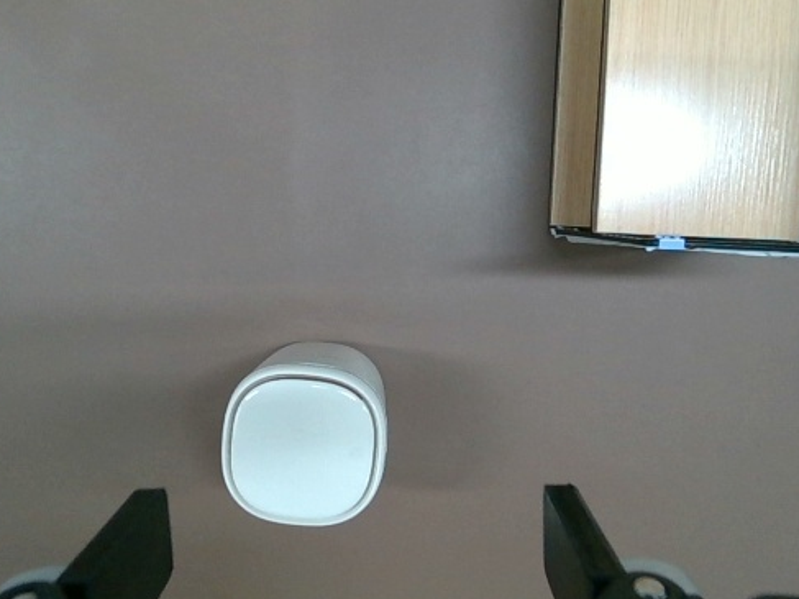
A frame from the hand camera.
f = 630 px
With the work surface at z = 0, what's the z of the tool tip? about 48.9 cm
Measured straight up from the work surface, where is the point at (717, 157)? about 14.2 cm
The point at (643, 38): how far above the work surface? about 14.0 cm
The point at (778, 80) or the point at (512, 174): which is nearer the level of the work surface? the point at (512, 174)
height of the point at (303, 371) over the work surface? about 13.0 cm
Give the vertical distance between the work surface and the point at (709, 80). about 14.1 cm
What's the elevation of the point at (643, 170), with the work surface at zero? about 14.2 cm
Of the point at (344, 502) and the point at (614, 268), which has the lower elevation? the point at (614, 268)
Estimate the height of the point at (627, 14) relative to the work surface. about 14.0 cm
